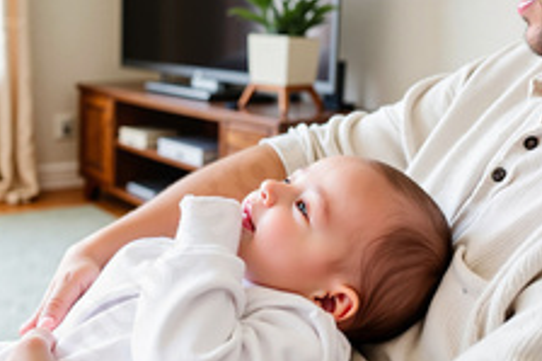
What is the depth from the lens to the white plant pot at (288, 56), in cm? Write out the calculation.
Edges: (247, 58), (319, 58)
True span parallel to the image plane ≈ 27.2 cm
Apparent span = 319 − 247 = 72 px
Focal length ≈ 910 px
Depth = focal length × true span ÷ apparent span = 910 × 27.2 ÷ 72 = 343.8 cm
